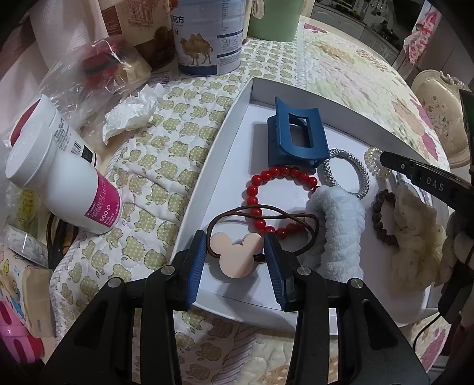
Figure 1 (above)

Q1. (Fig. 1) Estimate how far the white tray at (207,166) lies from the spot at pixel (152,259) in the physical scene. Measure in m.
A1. I'd say 0.086 m.

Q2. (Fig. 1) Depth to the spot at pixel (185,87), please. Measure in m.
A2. It's roughly 0.203 m from the lens.

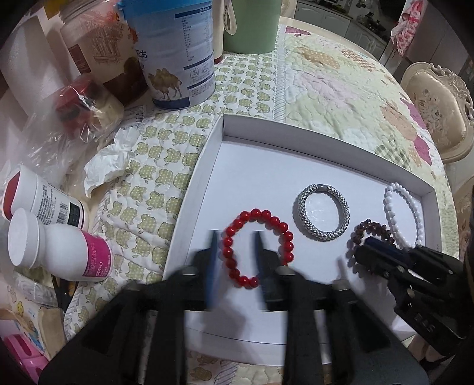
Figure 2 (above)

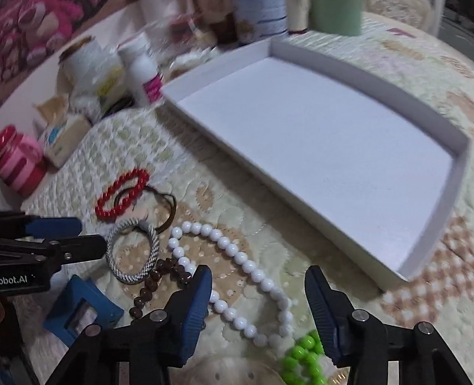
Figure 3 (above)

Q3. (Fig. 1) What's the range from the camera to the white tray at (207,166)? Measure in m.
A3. The depth is 0.127 m.

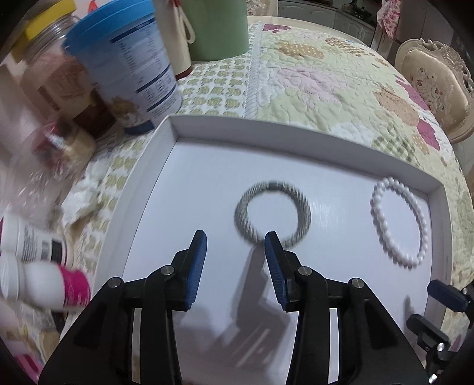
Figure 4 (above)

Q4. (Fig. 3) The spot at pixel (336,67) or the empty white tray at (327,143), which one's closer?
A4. The empty white tray at (327,143) is nearer.

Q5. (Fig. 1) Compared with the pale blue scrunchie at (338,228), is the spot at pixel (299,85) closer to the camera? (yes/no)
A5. no

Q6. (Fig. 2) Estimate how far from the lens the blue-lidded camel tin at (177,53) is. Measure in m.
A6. Estimated at 0.146 m.

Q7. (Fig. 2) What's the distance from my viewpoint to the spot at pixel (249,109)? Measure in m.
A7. Depth: 0.220 m.

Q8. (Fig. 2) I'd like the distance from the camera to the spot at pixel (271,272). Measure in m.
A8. 0.079 m.

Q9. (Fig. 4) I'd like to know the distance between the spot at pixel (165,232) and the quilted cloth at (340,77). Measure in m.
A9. Straight line: 0.358 m.

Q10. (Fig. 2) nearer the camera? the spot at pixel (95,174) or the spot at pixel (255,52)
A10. The spot at pixel (95,174) is in front.

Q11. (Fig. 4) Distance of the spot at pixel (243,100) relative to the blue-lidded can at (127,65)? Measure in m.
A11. Around 0.149 m, point to point.

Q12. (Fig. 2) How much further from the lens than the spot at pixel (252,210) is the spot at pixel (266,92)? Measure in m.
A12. 0.074 m.

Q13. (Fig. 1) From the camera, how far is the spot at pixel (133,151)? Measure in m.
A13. Somewhere near 0.163 m.

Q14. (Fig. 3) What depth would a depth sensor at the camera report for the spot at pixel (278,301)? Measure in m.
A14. 0.145 m, roughly.

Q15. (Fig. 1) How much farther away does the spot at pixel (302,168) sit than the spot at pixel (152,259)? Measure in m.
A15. By about 0.028 m.

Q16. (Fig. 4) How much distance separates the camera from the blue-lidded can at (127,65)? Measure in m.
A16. Estimated at 0.124 m.

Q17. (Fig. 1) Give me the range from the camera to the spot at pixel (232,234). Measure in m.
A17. About 0.139 m from the camera.

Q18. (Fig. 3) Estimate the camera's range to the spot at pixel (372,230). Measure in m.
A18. 0.157 m or so.

